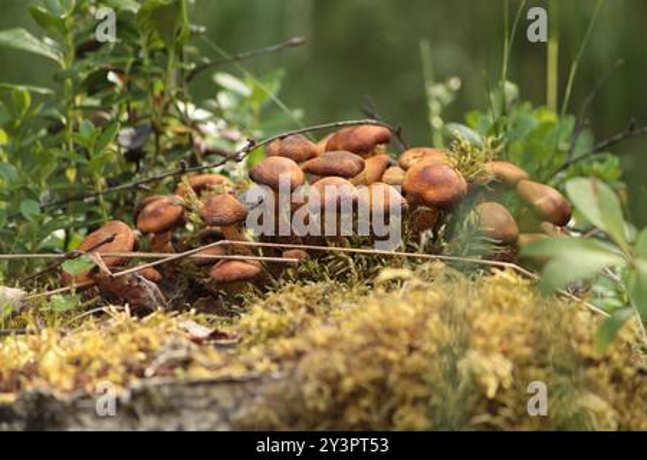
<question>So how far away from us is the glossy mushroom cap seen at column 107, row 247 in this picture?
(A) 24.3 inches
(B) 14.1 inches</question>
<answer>(A) 24.3 inches</answer>
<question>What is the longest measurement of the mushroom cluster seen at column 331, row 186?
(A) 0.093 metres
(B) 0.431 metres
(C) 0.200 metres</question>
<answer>(C) 0.200 metres</answer>
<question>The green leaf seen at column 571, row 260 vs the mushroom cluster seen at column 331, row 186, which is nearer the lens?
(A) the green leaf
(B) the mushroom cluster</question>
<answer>(A) the green leaf</answer>
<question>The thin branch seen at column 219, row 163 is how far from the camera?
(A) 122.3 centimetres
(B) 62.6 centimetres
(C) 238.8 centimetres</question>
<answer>(B) 62.6 centimetres</answer>
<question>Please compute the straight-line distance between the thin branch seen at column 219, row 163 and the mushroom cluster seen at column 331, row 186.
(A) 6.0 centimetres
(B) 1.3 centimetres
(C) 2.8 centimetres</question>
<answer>(A) 6.0 centimetres</answer>
